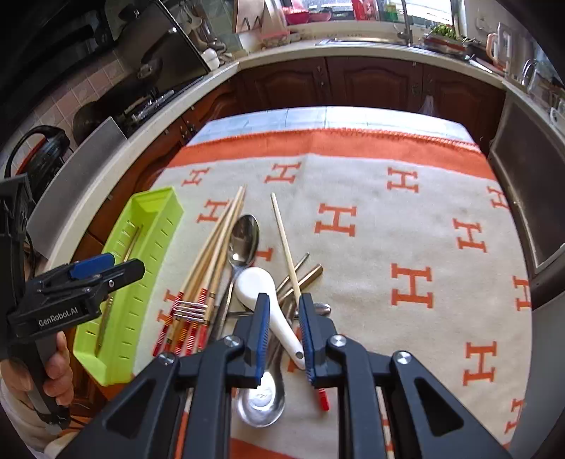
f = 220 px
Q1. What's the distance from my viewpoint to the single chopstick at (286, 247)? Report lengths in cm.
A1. 22.8

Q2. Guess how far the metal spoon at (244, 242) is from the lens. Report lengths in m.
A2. 0.237

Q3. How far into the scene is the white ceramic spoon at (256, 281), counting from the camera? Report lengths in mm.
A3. 210

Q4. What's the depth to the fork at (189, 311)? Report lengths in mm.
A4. 216

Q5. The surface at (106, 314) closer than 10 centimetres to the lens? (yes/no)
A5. no

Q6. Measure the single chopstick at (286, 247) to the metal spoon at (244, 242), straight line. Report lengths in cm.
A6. 4.8

